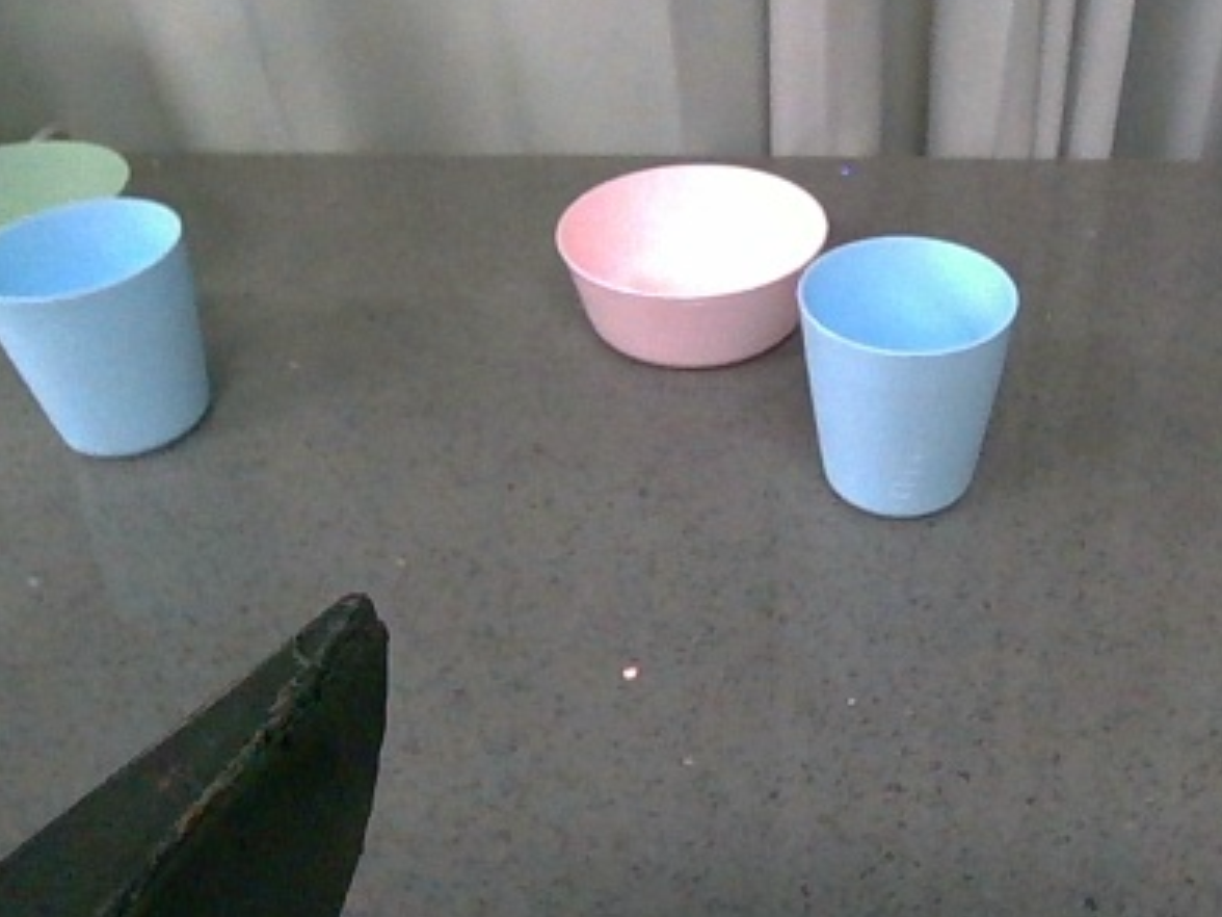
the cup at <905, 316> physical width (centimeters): 7
